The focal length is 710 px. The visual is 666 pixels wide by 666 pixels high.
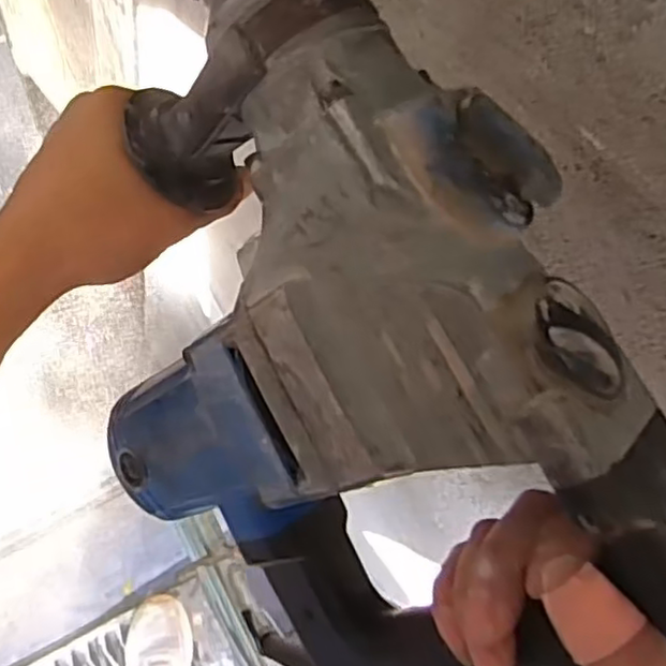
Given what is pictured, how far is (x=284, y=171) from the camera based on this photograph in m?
0.26

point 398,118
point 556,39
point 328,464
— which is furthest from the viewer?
point 556,39

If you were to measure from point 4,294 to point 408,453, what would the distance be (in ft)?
0.55

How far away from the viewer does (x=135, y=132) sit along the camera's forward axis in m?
0.29

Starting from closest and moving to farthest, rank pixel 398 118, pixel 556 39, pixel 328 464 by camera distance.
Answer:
pixel 398 118
pixel 328 464
pixel 556 39

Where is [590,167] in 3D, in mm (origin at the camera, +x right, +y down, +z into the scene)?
(117, -83, 376)

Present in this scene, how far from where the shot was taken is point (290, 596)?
1.138 feet

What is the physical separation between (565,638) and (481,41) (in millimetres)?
279

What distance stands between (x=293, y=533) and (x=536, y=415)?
0.482 feet

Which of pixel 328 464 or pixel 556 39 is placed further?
pixel 556 39

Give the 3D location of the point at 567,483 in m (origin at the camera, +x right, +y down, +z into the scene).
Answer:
(0.065, 0.042, 0.238)

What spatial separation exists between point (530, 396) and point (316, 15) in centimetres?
14.3

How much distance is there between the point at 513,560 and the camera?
275 millimetres

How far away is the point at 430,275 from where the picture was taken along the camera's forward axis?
243 millimetres

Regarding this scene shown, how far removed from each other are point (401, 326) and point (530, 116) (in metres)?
0.19

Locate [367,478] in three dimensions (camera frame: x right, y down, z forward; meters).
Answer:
(0.008, 0.049, 0.264)

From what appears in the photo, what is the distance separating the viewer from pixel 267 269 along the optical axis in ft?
0.88

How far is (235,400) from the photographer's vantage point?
28.7cm

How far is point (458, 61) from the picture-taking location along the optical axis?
405mm

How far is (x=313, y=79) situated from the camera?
0.24m

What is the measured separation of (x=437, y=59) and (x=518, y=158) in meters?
0.20

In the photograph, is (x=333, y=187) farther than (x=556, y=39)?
No

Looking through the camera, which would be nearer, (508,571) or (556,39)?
(508,571)
